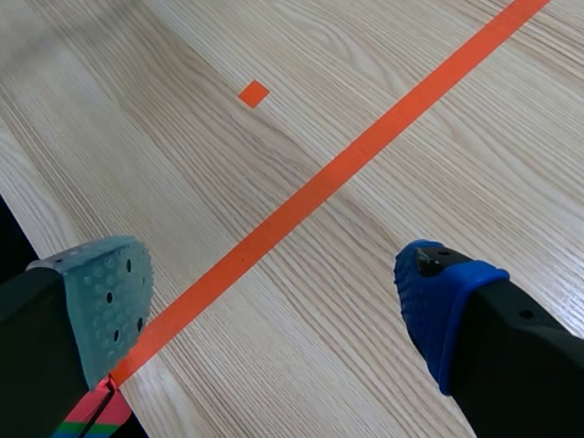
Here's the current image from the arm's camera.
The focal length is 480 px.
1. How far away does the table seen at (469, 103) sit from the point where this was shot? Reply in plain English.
The estimated depth of the table seen at (469, 103) from the camera is 13.1 inches.
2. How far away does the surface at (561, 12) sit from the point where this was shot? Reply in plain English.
The estimated depth of the surface at (561, 12) from the camera is 13.4 inches.
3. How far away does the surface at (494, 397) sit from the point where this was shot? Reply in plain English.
The estimated depth of the surface at (494, 397) from the camera is 3.7 inches.
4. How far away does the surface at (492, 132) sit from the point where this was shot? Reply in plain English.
The estimated depth of the surface at (492, 132) from the camera is 12.5 inches.
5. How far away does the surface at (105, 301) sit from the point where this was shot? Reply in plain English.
The estimated depth of the surface at (105, 301) from the camera is 4.6 inches.
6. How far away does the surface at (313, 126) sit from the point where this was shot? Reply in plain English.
The estimated depth of the surface at (313, 126) from the camera is 14.1 inches.
